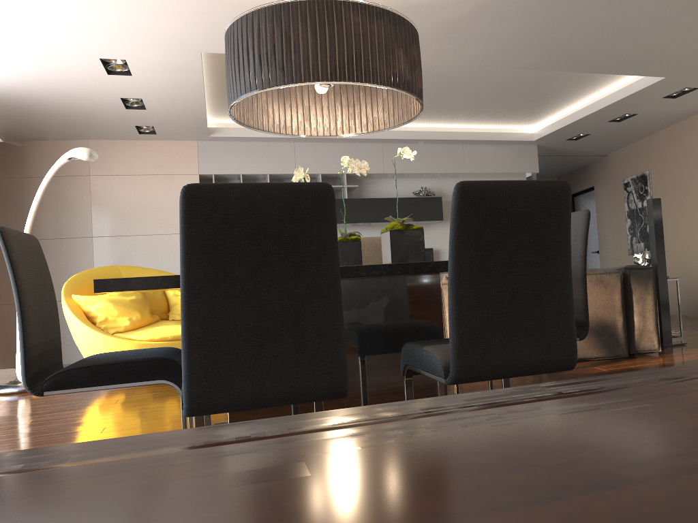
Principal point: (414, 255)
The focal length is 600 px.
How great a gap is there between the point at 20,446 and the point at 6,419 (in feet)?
3.00

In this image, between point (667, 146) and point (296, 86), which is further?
point (667, 146)

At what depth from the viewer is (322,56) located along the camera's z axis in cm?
211

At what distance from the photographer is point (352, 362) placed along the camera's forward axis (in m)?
2.43

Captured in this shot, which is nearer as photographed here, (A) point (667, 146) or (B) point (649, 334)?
(B) point (649, 334)

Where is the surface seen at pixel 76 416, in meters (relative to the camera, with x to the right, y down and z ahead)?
(-2.05, 0.97, 3.63)

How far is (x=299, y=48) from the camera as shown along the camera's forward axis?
211 cm

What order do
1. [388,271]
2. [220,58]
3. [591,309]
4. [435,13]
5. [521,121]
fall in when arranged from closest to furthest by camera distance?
[388,271]
[435,13]
[591,309]
[220,58]
[521,121]

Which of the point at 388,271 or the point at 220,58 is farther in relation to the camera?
the point at 220,58

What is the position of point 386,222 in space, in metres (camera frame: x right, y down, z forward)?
(-0.37, -0.43, 7.78)

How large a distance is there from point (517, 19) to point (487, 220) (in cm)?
309

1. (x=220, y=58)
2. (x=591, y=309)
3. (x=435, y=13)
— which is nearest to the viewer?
(x=435, y=13)

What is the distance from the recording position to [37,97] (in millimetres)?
5275

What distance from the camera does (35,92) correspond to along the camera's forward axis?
16.9ft

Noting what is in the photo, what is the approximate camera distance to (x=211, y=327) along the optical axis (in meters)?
1.46

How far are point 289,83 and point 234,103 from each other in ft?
0.95

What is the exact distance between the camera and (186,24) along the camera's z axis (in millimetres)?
4026

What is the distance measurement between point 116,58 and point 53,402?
255cm

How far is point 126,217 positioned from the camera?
6839 mm

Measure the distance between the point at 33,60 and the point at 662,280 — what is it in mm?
5285

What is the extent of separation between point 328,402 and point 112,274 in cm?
398

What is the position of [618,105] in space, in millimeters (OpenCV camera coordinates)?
(2280, -1683, 6707)

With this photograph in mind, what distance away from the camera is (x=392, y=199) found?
25.7 feet
